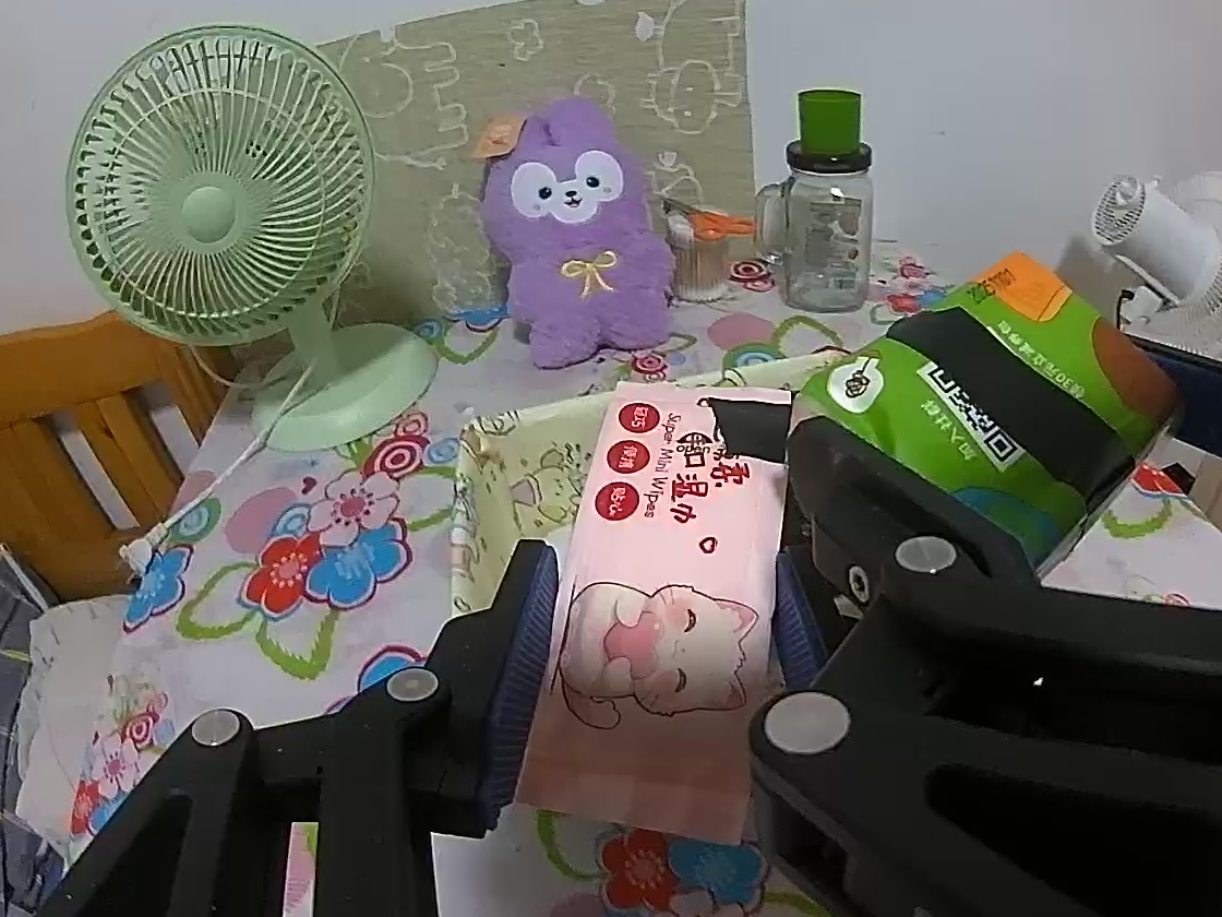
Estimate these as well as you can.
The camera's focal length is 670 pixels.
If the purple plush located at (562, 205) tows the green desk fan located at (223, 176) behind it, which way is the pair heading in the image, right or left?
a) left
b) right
b
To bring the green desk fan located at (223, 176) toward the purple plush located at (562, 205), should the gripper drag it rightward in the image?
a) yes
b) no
a
